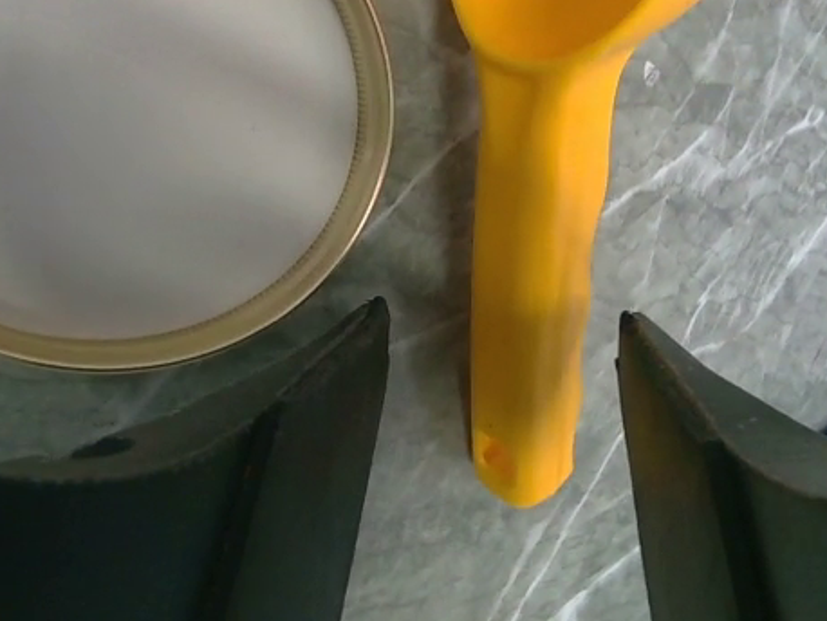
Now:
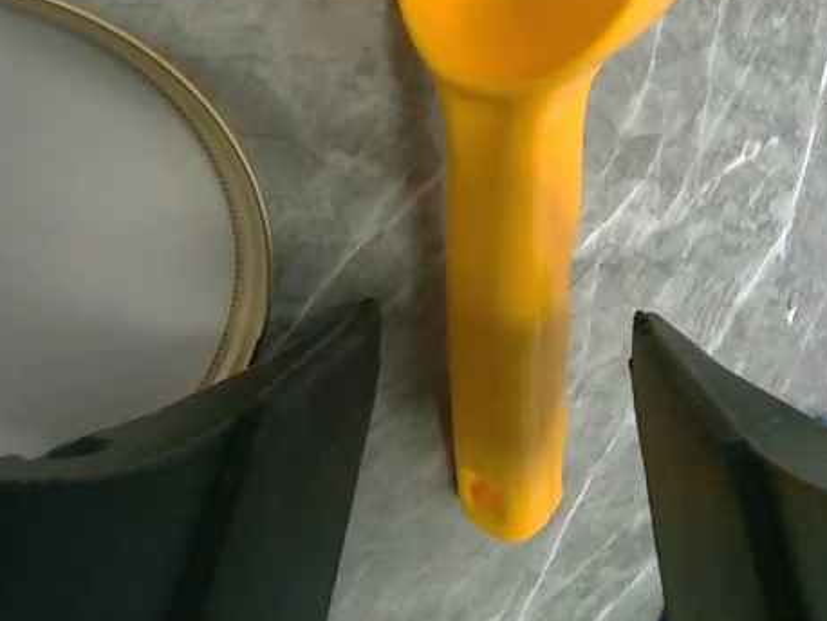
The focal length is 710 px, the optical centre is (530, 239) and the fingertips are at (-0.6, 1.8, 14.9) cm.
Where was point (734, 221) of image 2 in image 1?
[793, 183]
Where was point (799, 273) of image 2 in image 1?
out of view
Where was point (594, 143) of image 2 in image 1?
[671, 82]
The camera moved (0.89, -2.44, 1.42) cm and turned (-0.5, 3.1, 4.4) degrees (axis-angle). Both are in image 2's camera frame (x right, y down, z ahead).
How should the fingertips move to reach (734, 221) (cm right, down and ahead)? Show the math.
In image 1: (793, 183)
Lens distortion: small
Without the rotation = (793, 183) rotated by (0.5, -3.1, -4.4) degrees = (745, 160)
Disparity in y = 160 - 221 = -61 px
Pixels from centre = 160 - 239 = -79 px
Depth = (focal length * move down - pixels from centre * move ahead) / disparity = (710 * (-2.44) - (-79) * 1.42) / (-61) = (-1732.4 - (-112.18)) / (-61) = -1620.22 / (-61) = 26.6 cm
Right of the camera = (x - centre x) * depth / focal length = (734 - 530) * 26.6 / 710 = 7.6 cm
Down from the camera = (y - centre y) * depth / focal length = (221 - 239) * 26.6 / 710 = -0.7 cm
Offset = (right, down, depth) - fingertips = (7.6, -0.7, 26.6) - (-0.6, 1.8, 14.9) = (8.2, -2.5, 11.7) cm
Between the fingers? no
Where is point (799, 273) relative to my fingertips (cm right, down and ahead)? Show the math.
In image 1: out of view, so can't triangulate
Estimated depth: about 31.5 cm
Right of the camera = (x - centre x) * depth / focal length = (799 - 530) * 31.5 / 710 = 11.9 cm
Down from the camera = (y - centre y) * depth / focal length = (273 - 239) * 31.5 / 710 = 1.5 cm
Offset = (right, down, depth) - fingertips = (11.9, 1.5, 31.5) - (-0.6, 1.8, 14.9) = (12.5, -0.3, 16.6) cm
Between the fingers? no
